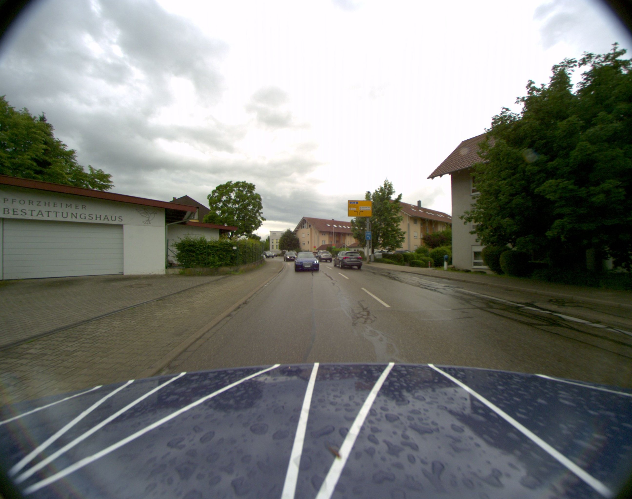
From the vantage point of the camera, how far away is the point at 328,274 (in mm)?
14565

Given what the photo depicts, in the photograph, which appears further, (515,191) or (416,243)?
(416,243)

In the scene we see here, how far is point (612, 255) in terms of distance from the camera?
9.85m

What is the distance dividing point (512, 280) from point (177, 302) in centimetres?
1497

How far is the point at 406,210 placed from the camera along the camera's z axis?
44468mm

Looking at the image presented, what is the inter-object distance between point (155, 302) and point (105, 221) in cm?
679

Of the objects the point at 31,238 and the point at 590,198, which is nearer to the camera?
the point at 590,198

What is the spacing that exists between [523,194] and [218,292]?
12.5 meters

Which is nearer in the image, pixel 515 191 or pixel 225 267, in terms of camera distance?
pixel 515 191

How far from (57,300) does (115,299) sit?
4.67 feet

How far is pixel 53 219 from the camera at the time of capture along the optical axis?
944 cm

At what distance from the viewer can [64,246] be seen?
32.3 ft

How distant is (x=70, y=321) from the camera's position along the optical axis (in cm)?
499

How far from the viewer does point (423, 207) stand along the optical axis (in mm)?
59119

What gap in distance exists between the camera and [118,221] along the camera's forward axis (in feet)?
35.0

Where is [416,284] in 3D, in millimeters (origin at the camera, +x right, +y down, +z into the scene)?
(4744, 1562, 10598)

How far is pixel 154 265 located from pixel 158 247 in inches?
37.5

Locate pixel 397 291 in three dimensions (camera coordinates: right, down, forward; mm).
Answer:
(3187, 1559, 8798)

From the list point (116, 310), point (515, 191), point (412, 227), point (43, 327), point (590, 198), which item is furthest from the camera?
point (412, 227)

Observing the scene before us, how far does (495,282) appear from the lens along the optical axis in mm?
10720

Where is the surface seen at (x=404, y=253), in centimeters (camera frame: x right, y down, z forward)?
(1252, 20, 3181)

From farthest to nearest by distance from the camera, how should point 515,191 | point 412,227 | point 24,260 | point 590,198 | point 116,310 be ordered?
point 412,227 > point 24,260 > point 515,191 > point 590,198 > point 116,310

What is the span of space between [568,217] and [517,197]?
2681 mm
